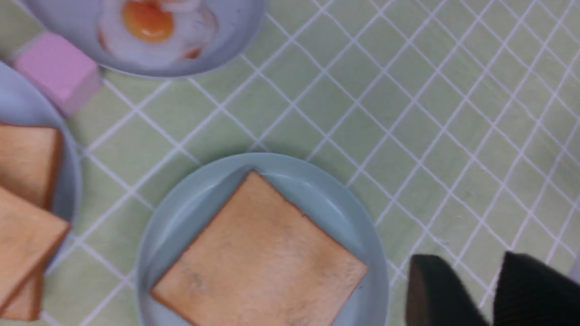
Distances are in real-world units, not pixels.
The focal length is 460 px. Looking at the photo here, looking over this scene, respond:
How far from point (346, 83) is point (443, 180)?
0.127 metres

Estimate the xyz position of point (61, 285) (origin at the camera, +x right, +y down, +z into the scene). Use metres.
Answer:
(-0.145, 0.078, 0.293)

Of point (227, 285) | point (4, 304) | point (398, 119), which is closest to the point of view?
point (4, 304)

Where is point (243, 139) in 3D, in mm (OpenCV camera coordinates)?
(-37, -19, 369)

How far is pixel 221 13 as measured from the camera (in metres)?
0.395

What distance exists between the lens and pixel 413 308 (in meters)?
0.094

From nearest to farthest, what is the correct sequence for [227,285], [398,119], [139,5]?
[227,285]
[139,5]
[398,119]

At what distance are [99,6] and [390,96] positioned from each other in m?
0.260

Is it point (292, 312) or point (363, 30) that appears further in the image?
point (363, 30)

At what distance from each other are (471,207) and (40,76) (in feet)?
1.198

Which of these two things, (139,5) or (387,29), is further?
(387,29)

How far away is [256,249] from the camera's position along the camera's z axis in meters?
0.311

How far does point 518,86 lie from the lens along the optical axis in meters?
0.505

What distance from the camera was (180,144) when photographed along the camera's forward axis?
35.0 centimetres

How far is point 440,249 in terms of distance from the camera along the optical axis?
39.9 centimetres

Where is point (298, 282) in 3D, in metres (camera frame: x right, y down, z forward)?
(0.006, 0.083, 0.317)

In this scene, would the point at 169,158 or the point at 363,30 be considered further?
the point at 363,30

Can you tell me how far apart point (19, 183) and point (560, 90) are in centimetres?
54.2

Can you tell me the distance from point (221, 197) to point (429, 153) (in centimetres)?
20.6

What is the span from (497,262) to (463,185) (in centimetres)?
7.6

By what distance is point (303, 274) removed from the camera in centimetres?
31.9

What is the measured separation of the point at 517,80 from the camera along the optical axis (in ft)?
1.668

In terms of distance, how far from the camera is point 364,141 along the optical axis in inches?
16.16
